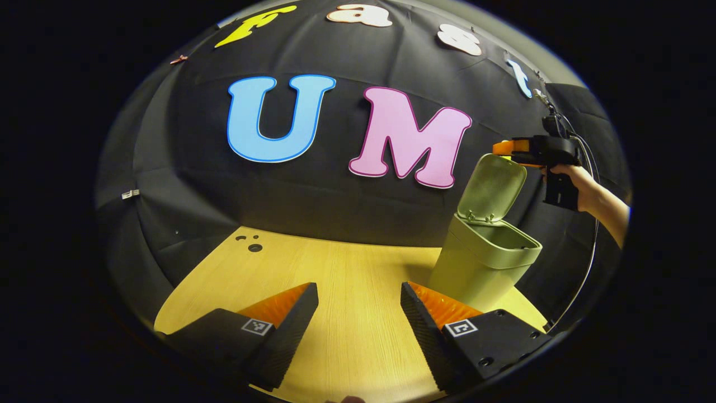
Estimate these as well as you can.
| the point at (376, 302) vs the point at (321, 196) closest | point at (376, 302) |
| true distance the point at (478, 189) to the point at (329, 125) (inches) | 16.7 |
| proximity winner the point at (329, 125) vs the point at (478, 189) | point at (478, 189) |
